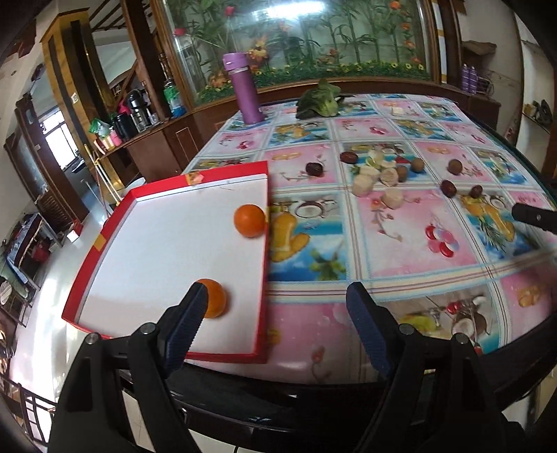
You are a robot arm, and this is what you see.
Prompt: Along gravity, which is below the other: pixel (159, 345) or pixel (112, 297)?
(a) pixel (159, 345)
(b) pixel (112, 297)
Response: b

